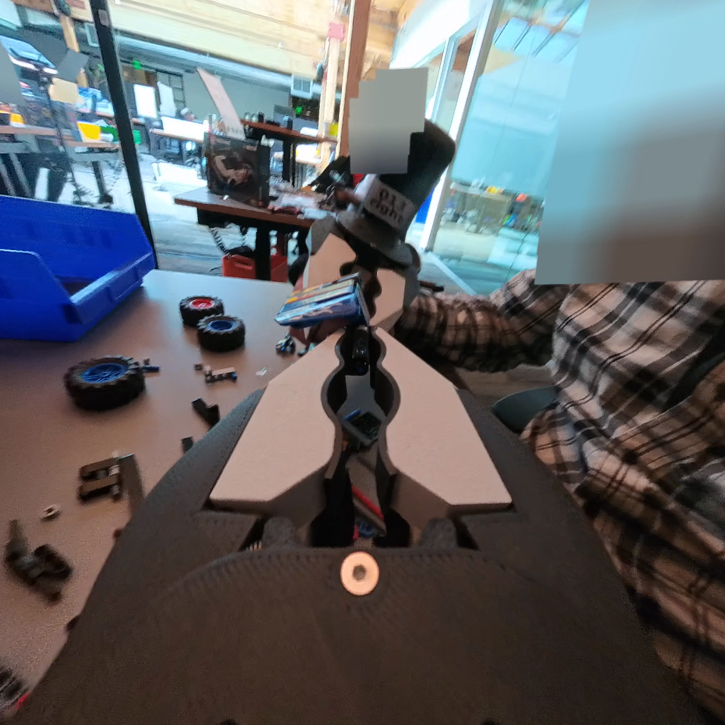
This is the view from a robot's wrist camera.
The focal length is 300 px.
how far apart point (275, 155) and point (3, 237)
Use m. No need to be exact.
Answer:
That's roughly 4.00 meters.
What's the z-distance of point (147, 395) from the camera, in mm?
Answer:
I'd estimate 295 millimeters.
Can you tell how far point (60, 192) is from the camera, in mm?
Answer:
The camera is 2540 millimeters from point (60, 192).
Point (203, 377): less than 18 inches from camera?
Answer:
yep
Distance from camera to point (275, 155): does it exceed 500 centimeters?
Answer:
nope
